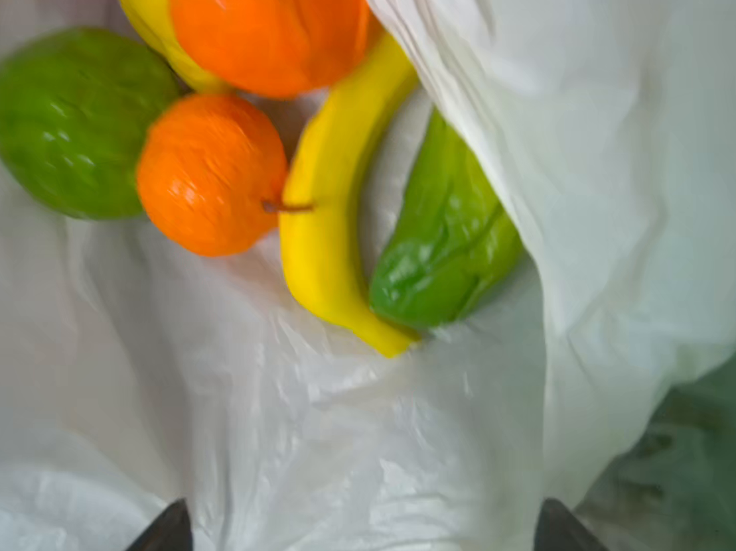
<question>For someone standing behind the camera and looking the same way, is the fruits to their right or left?</question>
<answer>Left.</answer>
<question>From the camera's view, is it false that the fruits is to the right of the gripper?</question>
<answer>Yes.</answer>
